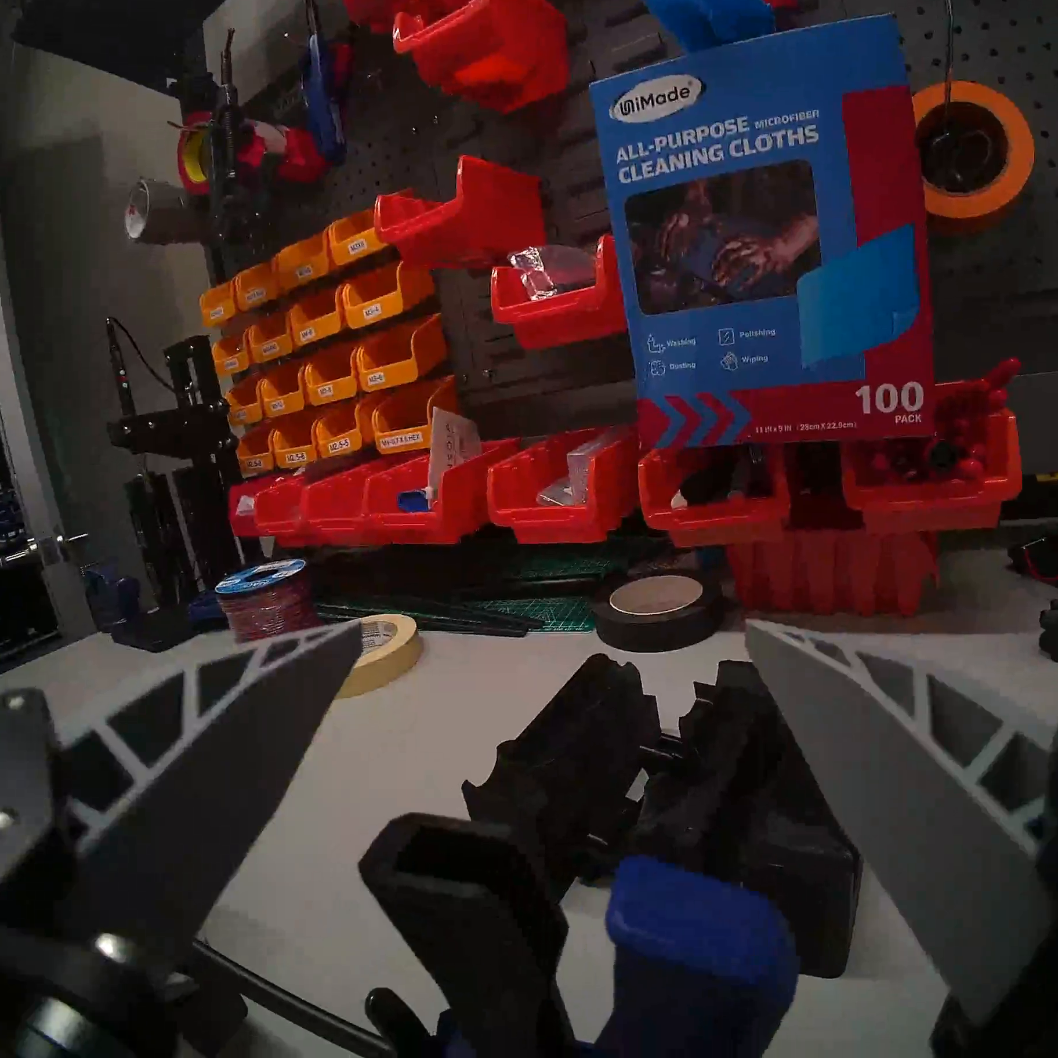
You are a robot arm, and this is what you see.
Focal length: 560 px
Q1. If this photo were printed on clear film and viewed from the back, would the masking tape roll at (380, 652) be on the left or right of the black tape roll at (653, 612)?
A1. Right.

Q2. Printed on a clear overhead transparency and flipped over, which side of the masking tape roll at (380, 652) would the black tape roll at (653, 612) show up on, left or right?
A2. Left.

